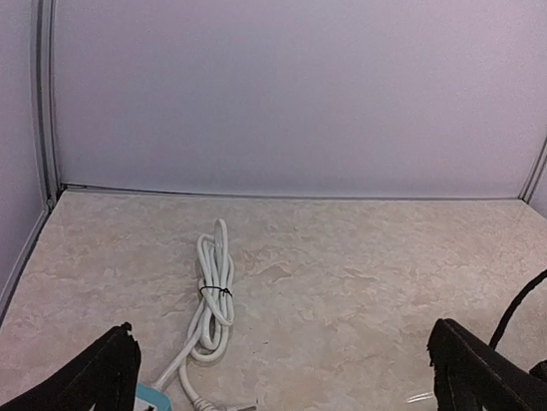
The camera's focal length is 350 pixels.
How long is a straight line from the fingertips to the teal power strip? ~0.222 m
